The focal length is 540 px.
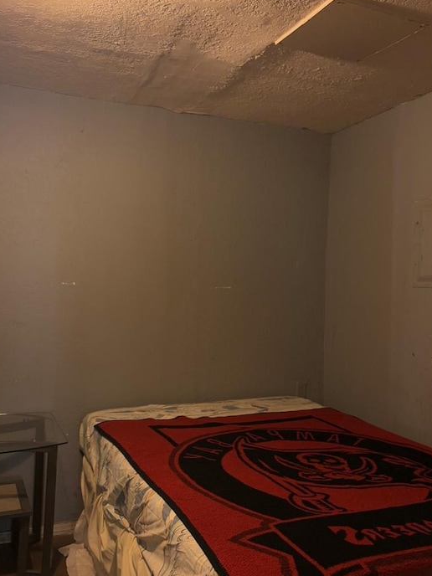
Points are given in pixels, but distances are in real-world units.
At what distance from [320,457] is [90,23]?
1917mm

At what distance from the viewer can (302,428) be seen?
2635 millimetres

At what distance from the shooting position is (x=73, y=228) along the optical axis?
284cm

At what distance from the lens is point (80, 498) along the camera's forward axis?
9.31 ft

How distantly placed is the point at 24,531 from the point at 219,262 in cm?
168

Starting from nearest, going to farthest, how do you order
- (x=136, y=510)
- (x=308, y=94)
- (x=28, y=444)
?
(x=136, y=510)
(x=28, y=444)
(x=308, y=94)

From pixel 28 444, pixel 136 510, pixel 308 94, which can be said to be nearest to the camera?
pixel 136 510

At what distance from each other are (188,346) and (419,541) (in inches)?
70.3

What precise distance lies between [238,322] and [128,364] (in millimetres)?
689

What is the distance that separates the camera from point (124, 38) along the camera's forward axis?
2.15 m

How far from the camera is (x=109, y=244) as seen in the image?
115 inches

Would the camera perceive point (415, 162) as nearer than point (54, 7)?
No

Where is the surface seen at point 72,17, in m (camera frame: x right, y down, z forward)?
(-0.53, -0.99, 1.99)

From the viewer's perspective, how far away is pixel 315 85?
2611mm

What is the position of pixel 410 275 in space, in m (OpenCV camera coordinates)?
(0.99, -0.07, 2.76)

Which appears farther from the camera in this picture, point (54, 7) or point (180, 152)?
point (180, 152)

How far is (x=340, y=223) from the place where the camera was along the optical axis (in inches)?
131

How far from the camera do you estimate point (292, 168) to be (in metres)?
3.33

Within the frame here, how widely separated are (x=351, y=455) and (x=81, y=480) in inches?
53.5

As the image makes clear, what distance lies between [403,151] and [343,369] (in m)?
1.29

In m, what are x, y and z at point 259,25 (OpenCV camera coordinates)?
(0.16, -0.97, 2.02)

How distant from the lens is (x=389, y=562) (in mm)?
1393

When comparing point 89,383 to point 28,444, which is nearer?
point 28,444
